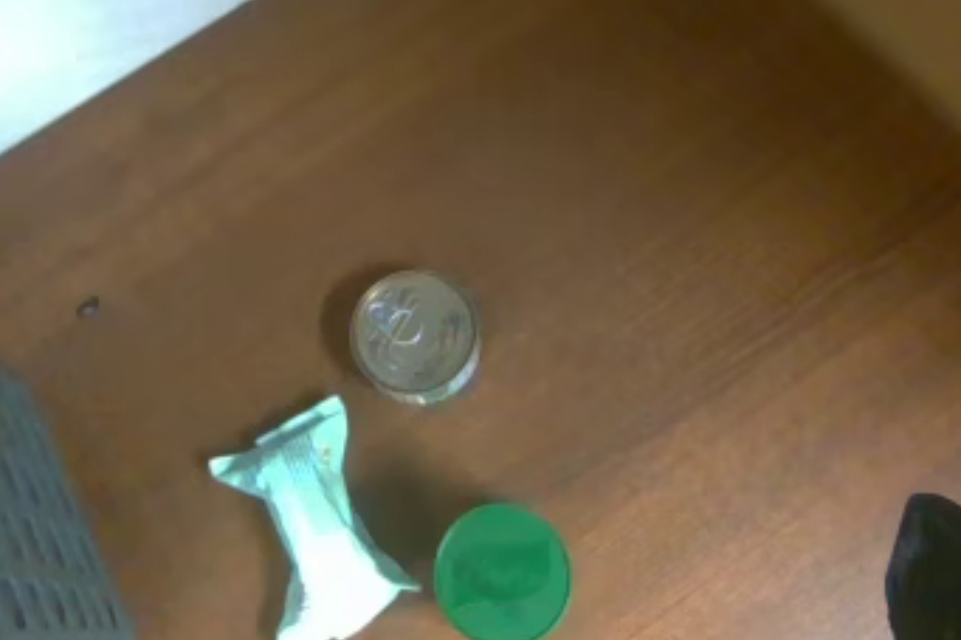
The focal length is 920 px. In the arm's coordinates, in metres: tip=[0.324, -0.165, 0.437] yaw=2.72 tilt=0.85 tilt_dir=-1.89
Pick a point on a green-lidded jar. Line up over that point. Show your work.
Green-lidded jar: at (503, 556)
Spot straight below the gripper: (517, 595)
Error right in the picture: about -0.006 m
Error up in the picture: about 0.017 m
Picture right, in the arm's axes = (cos(yaw), sin(yaw)) = (cos(2.72), sin(2.72)) = (-0.912, 0.409)
Picture up, in the arm's axes = (-sin(yaw), cos(yaw)) = (-0.409, -0.912)
Move = error right * picture right + error up * picture up = -0.006 * (-0.912, 0.409) + 0.017 * (-0.409, -0.912) = (-0.001, -0.018) m
Goal = tip + move = (0.324, -0.165) + (-0.001, -0.018) = (0.323, -0.183) m
Distance to move = sqrt((-0.001)^2 + (-0.018)^2) = 0.018 m
Lined up already (within 0.02 m)? 0.018 < 0.02, so yes
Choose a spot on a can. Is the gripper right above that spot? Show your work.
Can: at (415, 322)
Spot straight below the gripper: (517, 595)
Error right in the picture: about -0.057 m
Error up in the picture: about 0.149 m
Picture right, in the arm's axes = (cos(yaw), sin(yaw)) = (cos(2.72), sin(2.72)) = (-0.912, 0.409)
Picture up, in the arm's axes = (-sin(yaw), cos(yaw)) = (-0.409, -0.912)
Move = error right * picture right + error up * picture up = -0.057 * (-0.912, 0.409) + 0.149 * (-0.409, -0.912) = (-0.009, -0.159) m
Goal = tip + move = (0.324, -0.165) + (-0.009, -0.159) = (0.315, -0.324) m
Distance to move = sqrt((-0.009)^2 + (-0.159)^2) = 0.159 m
Lined up (within 0.02 m)? 0.159 >= 0.02, so no
